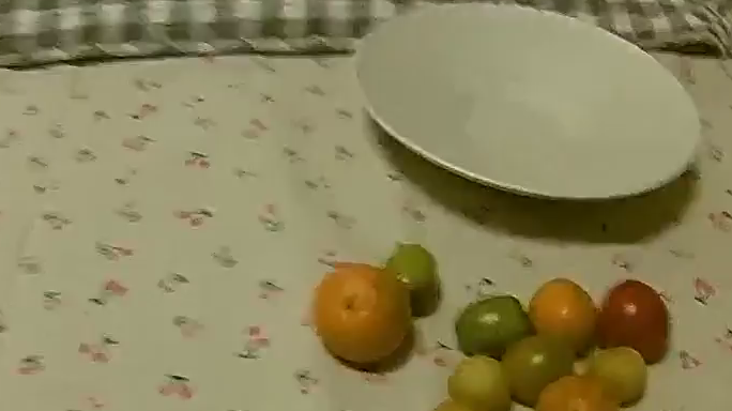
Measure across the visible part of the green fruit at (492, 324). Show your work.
Real span ≈ 3.3 cm
Edges: (462, 349), (520, 303)
Span in pixels = √((520 - 462)² + (349 - 303)²) = 74 px
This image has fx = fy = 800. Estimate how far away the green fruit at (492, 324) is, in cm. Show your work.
Distance = focal length × real span / span in pixels = 800 × 3.3 / 74 = 35.7 cm
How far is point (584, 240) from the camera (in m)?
0.401
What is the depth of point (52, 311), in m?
0.372
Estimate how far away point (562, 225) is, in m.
0.410
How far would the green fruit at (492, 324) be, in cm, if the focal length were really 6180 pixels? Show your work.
Distance = focal length × real span / span in pixels = 6180 × 3.3 / 74 = 275.6 cm
